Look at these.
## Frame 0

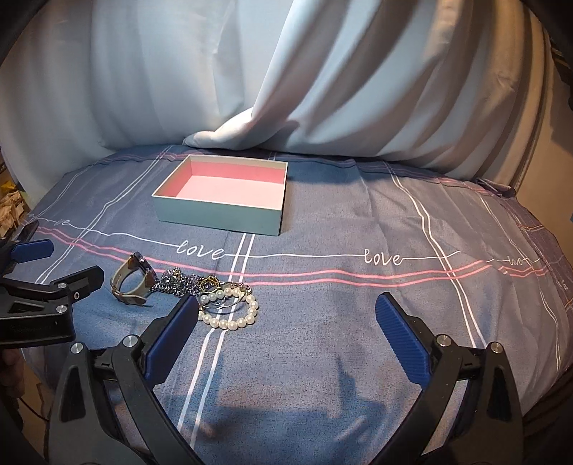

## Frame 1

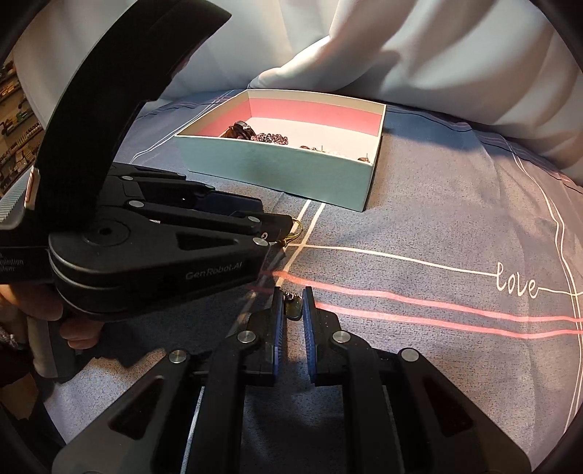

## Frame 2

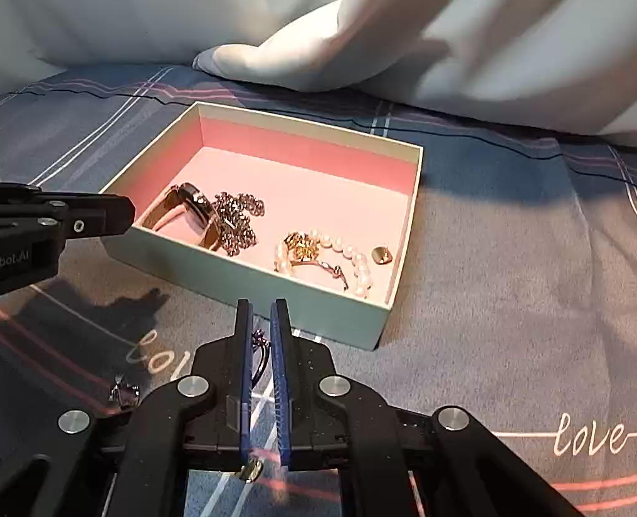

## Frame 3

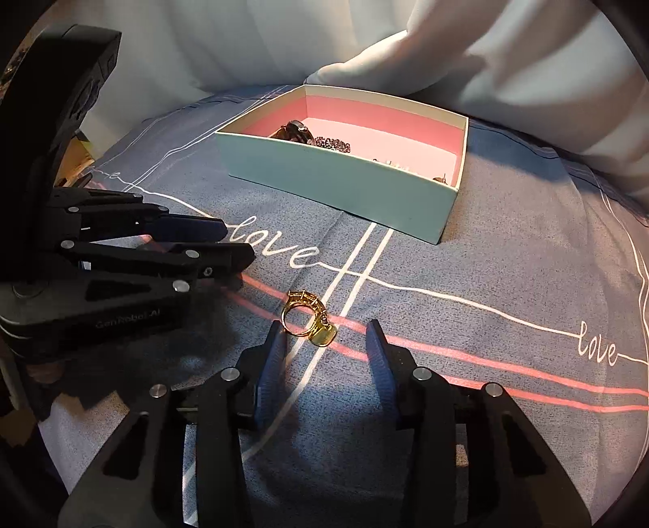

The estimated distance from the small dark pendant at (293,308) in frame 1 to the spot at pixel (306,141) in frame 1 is 8.1 inches.
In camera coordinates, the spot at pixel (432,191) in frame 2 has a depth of 12.4 inches.
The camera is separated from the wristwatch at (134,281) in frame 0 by 8.8 inches.
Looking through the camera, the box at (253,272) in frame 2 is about 8.0 inches away.
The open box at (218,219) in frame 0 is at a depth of 12.2 inches.
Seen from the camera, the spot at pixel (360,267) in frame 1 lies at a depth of 5.6 inches.
